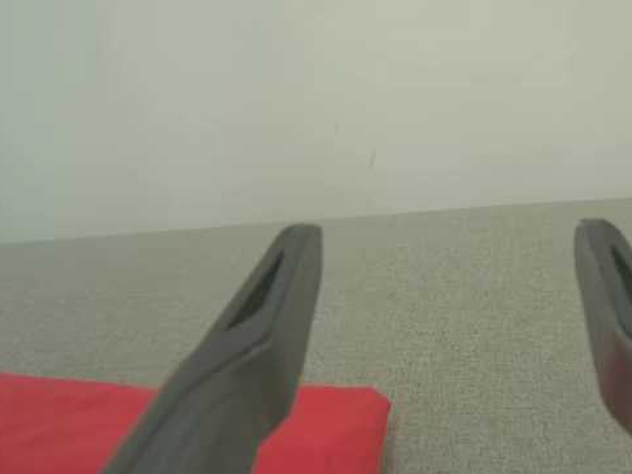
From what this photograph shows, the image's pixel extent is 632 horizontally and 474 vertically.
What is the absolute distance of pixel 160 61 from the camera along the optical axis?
2.300 ft

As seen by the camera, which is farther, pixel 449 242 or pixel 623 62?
pixel 623 62

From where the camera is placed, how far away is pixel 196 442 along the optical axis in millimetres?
77

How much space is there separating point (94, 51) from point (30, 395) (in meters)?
0.508

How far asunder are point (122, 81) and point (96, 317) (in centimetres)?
36.1

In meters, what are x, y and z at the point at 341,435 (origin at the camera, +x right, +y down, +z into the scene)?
(0.011, 0.076, 0.250)

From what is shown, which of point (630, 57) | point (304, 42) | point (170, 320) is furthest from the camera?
point (304, 42)

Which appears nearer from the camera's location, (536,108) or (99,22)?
(536,108)

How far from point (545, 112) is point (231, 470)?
598 mm

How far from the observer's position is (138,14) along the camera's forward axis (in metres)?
0.687

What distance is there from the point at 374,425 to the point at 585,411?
95 millimetres

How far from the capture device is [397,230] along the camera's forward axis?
482 mm

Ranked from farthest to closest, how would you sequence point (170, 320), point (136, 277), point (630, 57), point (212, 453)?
point (630, 57) > point (136, 277) > point (170, 320) > point (212, 453)

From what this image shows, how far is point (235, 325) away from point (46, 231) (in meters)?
0.785

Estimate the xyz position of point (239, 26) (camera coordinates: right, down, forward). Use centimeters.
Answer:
(-7.2, -21.1, 66.2)

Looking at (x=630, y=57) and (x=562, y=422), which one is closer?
(x=562, y=422)

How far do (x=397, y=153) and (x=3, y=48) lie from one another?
42.5cm

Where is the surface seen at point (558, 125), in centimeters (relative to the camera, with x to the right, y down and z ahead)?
(24.4, -11.5, 60.7)

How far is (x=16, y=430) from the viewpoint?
272 millimetres

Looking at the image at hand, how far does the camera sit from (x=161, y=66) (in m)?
0.703

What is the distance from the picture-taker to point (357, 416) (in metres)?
0.258

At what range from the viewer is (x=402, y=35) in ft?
2.027

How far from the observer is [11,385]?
0.987ft
